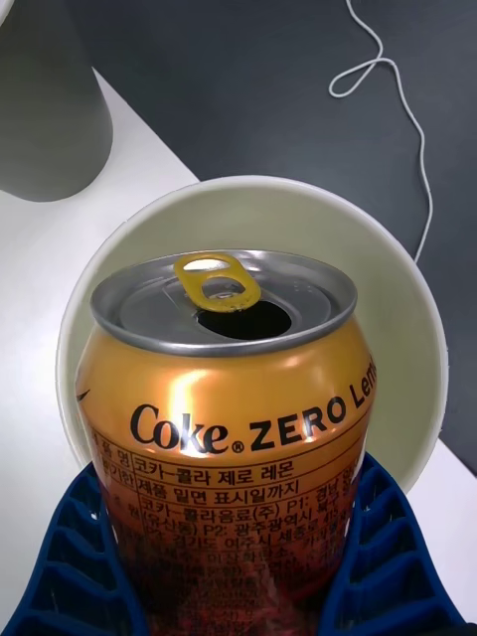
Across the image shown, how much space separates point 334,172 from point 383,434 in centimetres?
36.3

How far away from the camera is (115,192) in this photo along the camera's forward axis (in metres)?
0.45

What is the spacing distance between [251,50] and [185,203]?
1.357 ft

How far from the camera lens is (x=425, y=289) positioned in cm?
20.9

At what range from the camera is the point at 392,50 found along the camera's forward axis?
19.82 inches

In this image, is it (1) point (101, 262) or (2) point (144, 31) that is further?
(2) point (144, 31)

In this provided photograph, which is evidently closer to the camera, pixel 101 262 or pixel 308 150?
pixel 101 262

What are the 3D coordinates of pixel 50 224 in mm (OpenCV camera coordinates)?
(-214, -113, 450)

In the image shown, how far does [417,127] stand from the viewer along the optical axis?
19.54 inches

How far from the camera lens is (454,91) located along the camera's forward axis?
0.50 meters

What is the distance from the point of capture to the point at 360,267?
0.24m

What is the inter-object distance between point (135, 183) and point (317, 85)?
10.67 inches

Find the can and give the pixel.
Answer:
[224, 398]

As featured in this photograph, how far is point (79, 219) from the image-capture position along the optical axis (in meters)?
0.45

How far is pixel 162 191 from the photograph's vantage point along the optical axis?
1.471 ft

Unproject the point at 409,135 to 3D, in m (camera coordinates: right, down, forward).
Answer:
(0.227, -0.240, 0.501)

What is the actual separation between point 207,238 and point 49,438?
328 mm

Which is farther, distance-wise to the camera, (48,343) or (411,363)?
(48,343)

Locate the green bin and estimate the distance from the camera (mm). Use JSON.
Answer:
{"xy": [422, 388], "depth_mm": 213}
